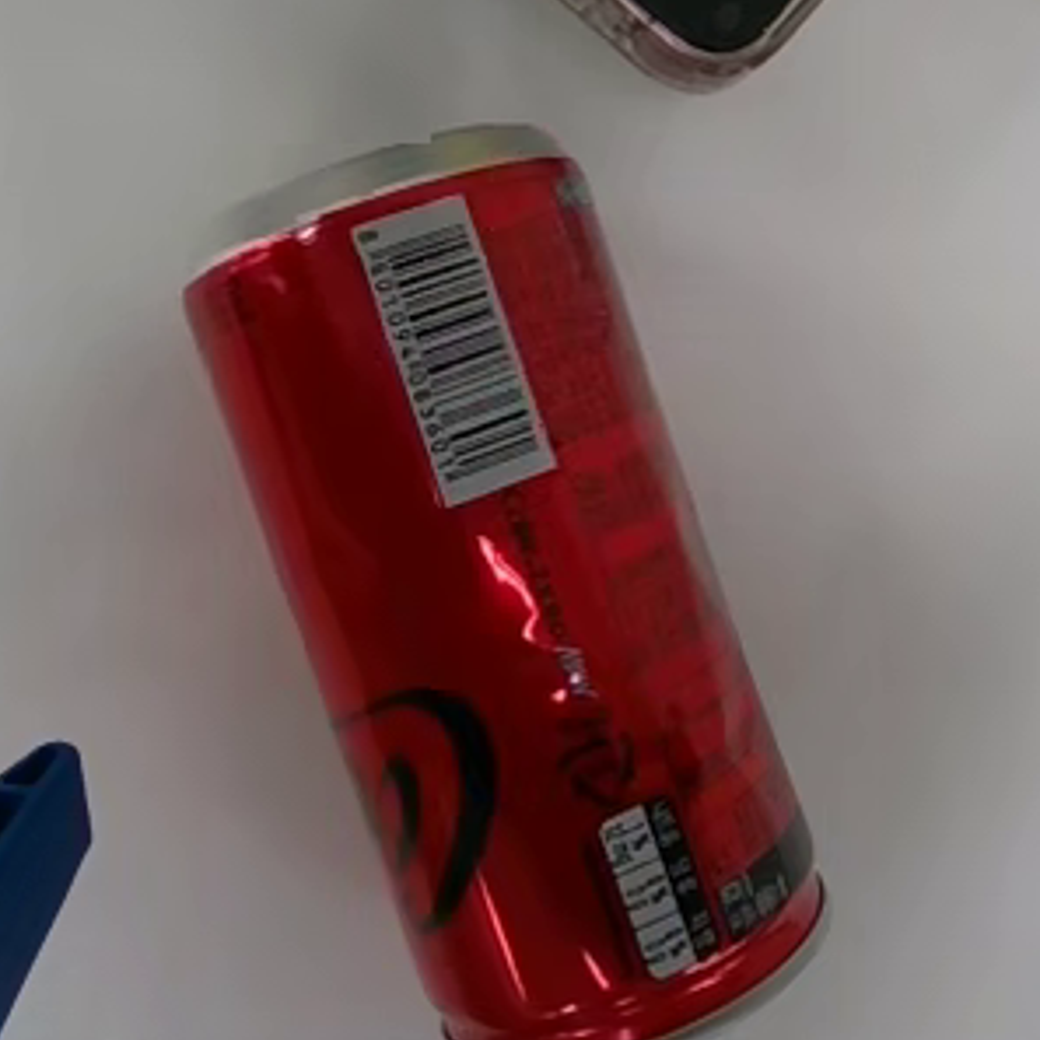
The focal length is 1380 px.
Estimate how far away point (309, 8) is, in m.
0.202
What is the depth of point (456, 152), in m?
0.154
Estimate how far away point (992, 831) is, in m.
0.218
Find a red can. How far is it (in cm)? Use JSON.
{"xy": [502, 597], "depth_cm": 15.0}
